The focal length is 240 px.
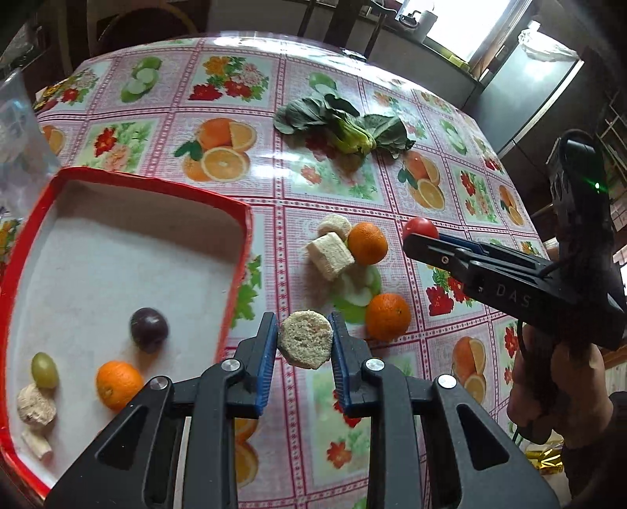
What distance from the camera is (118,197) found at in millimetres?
157

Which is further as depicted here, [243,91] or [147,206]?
[243,91]

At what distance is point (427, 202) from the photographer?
0.264 metres

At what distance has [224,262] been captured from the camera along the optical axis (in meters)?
0.169

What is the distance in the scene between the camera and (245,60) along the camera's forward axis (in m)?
0.239

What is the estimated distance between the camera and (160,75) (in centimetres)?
20.2

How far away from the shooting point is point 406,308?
0.164 meters

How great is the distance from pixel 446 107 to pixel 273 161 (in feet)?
1.400

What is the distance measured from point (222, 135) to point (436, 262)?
227 mm

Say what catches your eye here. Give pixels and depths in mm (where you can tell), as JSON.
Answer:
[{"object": "dark plum", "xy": [149, 330], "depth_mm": 118}, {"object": "green grape", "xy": [45, 370]}, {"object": "red-rimmed tray", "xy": [242, 250], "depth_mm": 157}, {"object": "orange", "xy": [367, 242], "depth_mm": 182}, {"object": "leafy greens", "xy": [345, 121], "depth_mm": 249}]

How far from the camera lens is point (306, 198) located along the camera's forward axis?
0.215 metres

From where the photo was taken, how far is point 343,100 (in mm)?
252

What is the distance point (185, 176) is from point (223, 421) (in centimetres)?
20.2

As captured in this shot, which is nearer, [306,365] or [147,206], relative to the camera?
[306,365]

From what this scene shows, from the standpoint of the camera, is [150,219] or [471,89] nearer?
[150,219]

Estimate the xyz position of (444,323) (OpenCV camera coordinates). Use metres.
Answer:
(0.141, 0.065, 0.203)

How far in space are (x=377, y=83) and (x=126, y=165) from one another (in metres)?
0.381

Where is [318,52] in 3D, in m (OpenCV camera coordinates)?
(0.026, -0.329, 0.283)
